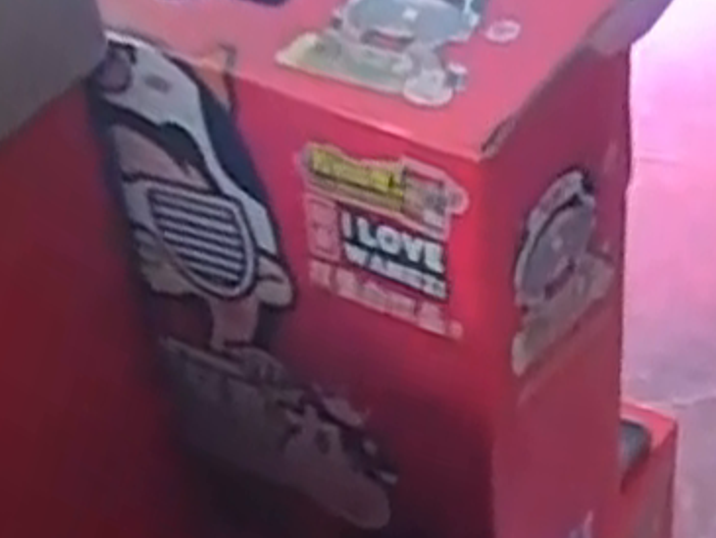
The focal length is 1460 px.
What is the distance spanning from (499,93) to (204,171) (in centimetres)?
14.0

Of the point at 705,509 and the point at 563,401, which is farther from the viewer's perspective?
the point at 705,509

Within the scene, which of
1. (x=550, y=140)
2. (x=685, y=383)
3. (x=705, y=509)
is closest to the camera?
(x=550, y=140)

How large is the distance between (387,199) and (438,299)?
0.136ft

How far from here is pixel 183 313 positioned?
0.655m

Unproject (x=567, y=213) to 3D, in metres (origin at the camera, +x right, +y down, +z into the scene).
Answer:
(0.078, -0.021, 0.546)

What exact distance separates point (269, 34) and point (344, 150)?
2.66 inches

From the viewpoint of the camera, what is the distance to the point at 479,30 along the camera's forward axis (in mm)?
550

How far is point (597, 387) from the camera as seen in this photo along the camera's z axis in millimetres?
626

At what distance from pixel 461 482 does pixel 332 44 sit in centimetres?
18.6

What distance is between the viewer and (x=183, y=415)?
0.699 meters

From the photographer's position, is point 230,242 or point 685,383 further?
point 685,383

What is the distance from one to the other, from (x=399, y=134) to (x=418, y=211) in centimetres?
2.8

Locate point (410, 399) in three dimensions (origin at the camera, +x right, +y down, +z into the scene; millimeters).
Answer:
(21, 52, 578)

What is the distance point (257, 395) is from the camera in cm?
65.2

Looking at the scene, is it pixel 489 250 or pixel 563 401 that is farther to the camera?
pixel 563 401

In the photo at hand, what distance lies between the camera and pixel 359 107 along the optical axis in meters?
0.529

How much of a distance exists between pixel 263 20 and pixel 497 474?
205 mm

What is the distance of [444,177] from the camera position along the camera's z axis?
1.661 ft

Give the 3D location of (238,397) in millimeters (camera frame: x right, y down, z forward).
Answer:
(-54, 58, 662)

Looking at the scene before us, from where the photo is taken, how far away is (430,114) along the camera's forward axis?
51.3cm

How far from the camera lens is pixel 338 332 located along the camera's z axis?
0.588m

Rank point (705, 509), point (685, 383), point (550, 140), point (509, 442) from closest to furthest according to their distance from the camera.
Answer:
1. point (550, 140)
2. point (509, 442)
3. point (705, 509)
4. point (685, 383)
